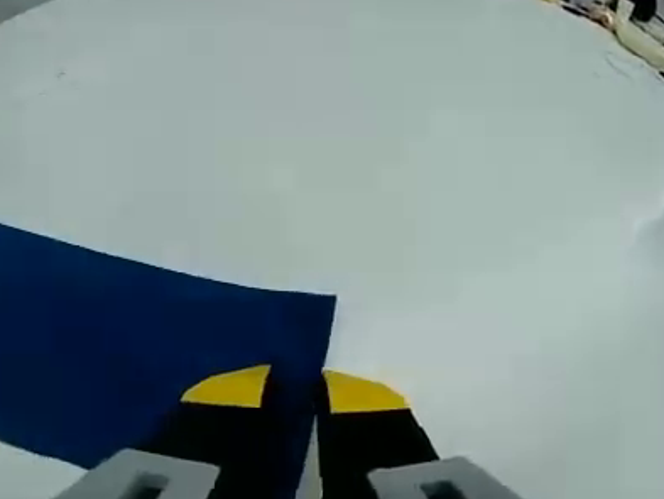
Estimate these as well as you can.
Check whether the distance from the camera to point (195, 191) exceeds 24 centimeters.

nope

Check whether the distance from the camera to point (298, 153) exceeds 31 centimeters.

nope

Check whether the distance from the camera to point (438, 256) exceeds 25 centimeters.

nope

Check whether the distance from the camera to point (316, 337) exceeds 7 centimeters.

yep

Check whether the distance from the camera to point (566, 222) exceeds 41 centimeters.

nope

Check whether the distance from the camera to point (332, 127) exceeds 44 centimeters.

nope

